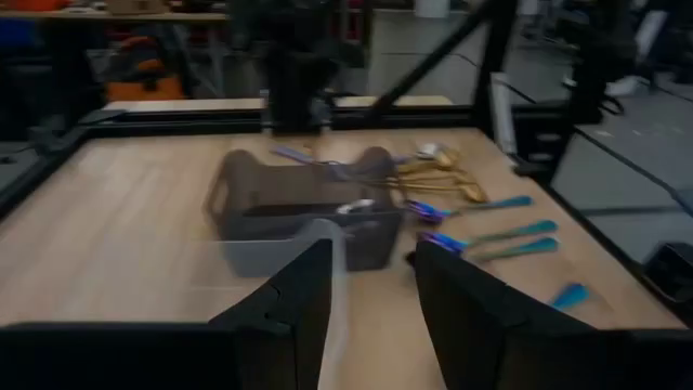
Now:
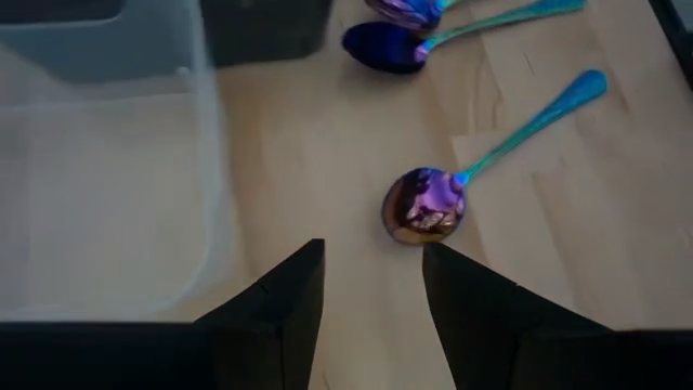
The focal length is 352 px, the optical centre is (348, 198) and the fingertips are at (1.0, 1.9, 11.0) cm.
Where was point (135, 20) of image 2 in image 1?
[302, 241]
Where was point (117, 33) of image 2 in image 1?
[288, 247]
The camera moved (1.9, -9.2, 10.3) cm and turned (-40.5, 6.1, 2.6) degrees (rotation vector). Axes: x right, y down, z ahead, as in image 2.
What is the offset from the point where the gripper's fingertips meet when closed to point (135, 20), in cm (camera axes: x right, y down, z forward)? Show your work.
Same point in image 1: (302, 241)
Lens distortion: small
With the camera's turn undone = (302, 241) rotated by (40.5, -6.1, -2.6) degrees = (245, -34)
Parallax in x = 245 - 135 = 110 px
Pixels from centre = 245 - 348 = -103 px
Depth = (focal length * move right - pixels from centre * move ahead) / parallax = (352 * 1.9 - (-103) * 10.3) / 110 = (668.8 - (-1060.9)) / 110 = 1729.7 / 110 = 15.7 cm
Right of the camera ~ -9.6 cm
Down from the camera ~ -8.1 cm
Offset = (right, down, depth) - fingertips = (-9.6, -8.1, 15.7) - (1.0, 1.9, 11.0) = (-10.6, -10.0, 4.7) cm
If I closed now, would that point be between the fingertips? no
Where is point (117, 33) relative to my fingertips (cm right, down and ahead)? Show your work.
Same point in image 1: (288, 247)
Lens distortion: small
With the camera's turn undone = (288, 247) rotated by (40.5, -6.1, -2.6) degrees = (229, -25)
Parallax in x = 229 - 117 = 112 px
Pixels from centre = 229 - 348 = -119 px
Depth = (focal length * move right - pixels from centre * move ahead) / parallax = (352 * 1.9 - (-119) * 10.3) / 112 = (668.8 - (-1225.7)) / 112 = 1894.5 / 112 = 16.9 cm
Right of the camera ~ -11.2 cm
Down from the camera ~ -8.1 cm
Offset = (right, down, depth) - fingertips = (-11.2, -8.1, 16.9) - (1.0, 1.9, 11.0) = (-12.2, -10.0, 5.9) cm
If I closed now, would that point be between the fingertips? no
